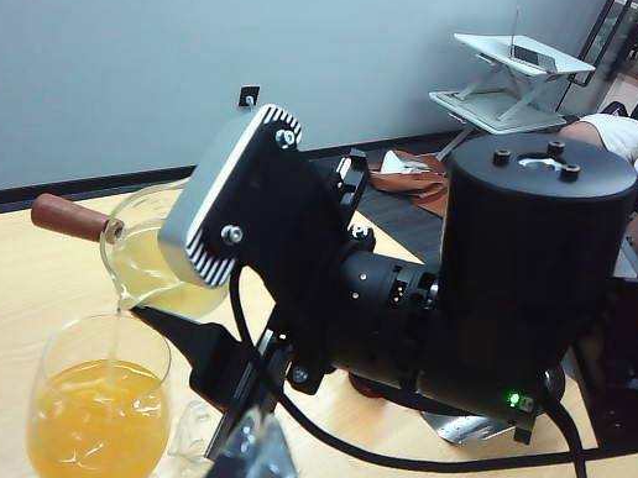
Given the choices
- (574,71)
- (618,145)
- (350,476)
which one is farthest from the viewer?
(574,71)

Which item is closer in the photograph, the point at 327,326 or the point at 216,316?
the point at 327,326

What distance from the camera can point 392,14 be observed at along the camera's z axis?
2642 mm

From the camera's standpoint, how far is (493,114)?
306.0 centimetres

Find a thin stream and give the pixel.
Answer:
(115, 340)

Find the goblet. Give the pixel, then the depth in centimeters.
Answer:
[99,420], 28.6 centimeters

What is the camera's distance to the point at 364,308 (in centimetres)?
23.8

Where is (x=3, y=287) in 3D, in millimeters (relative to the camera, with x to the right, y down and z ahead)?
(-329, 50, 585)

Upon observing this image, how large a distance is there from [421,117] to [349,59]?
2.684 ft

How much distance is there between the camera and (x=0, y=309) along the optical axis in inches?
22.08

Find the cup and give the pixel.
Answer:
(151, 252)

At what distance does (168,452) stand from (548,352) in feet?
1.200

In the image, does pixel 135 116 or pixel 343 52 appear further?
pixel 343 52

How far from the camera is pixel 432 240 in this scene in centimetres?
256.5

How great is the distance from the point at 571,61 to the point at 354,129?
1.222m

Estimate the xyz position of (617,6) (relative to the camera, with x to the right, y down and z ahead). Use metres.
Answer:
(1.992, -1.553, 3.752)

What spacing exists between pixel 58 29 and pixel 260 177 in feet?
5.985

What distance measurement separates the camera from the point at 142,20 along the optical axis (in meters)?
1.884

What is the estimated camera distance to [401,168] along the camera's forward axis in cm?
298.9

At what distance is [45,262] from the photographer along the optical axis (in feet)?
2.069
